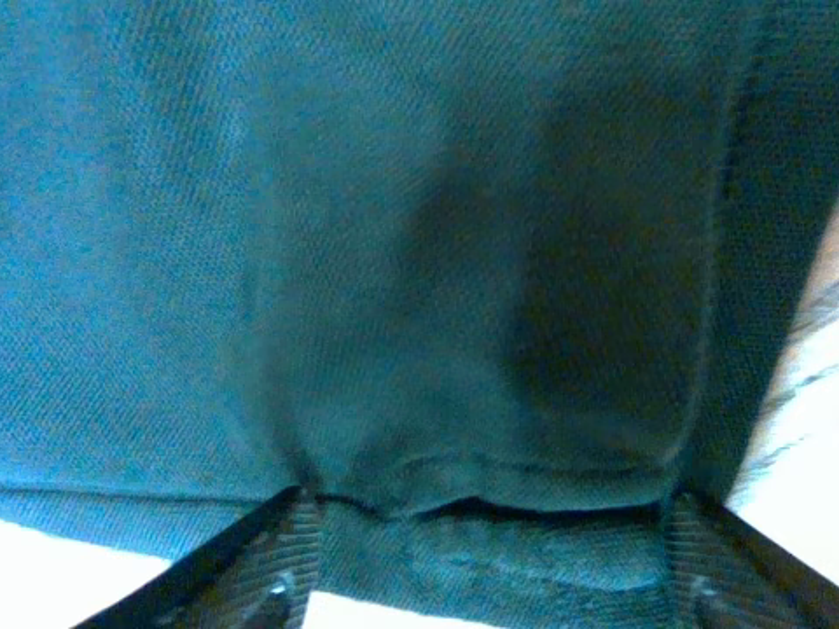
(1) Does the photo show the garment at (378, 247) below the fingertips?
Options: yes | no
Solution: no
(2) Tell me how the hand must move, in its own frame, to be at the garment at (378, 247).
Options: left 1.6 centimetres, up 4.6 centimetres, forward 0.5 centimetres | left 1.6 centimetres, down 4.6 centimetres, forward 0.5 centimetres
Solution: left 1.6 centimetres, up 4.6 centimetres, forward 0.5 centimetres
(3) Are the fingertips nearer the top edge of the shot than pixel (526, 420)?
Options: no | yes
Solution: no
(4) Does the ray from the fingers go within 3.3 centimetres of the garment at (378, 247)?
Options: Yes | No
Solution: No
